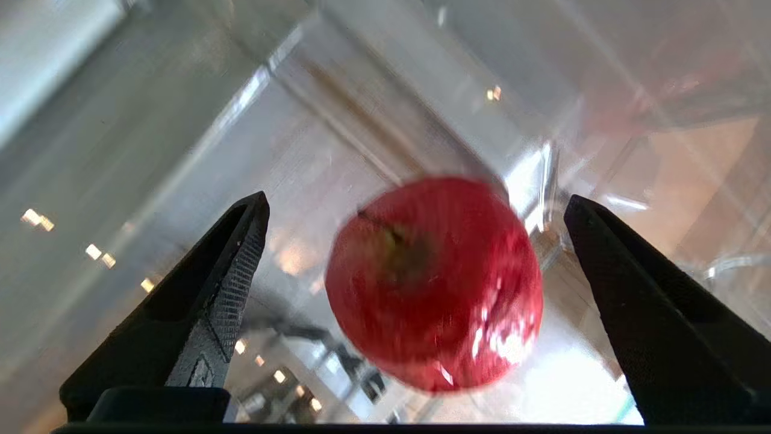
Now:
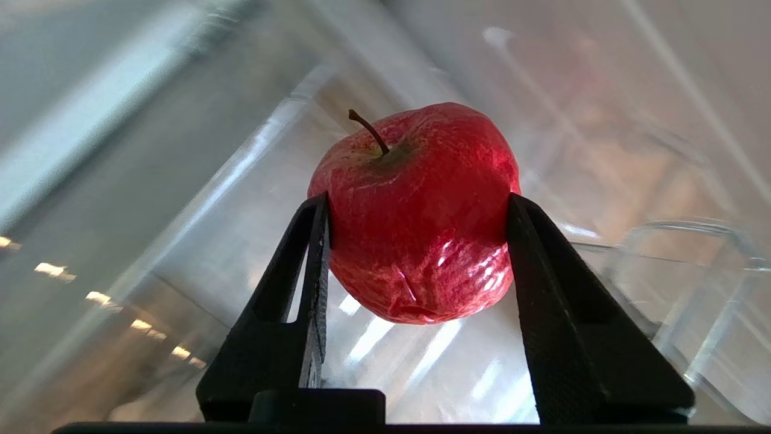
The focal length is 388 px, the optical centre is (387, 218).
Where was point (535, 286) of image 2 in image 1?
on the gripper
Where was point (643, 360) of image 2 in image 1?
on the gripper
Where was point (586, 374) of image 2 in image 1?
on the gripper
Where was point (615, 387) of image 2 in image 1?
on the gripper
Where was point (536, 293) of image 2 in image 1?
on the gripper
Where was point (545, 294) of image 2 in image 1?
on the gripper
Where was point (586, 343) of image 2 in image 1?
on the gripper
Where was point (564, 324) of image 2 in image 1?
on the gripper
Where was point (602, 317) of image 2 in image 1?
on the gripper
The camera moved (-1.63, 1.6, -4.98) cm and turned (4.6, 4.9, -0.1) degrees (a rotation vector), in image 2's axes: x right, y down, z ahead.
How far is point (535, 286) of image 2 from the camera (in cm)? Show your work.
Same point in image 1: it moves with the camera, so can't triangulate
Estimated depth ~ 9.4 cm
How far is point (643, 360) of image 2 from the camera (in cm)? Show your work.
Same point in image 1: it moves with the camera, so can't triangulate
Estimated depth ~ 7.0 cm
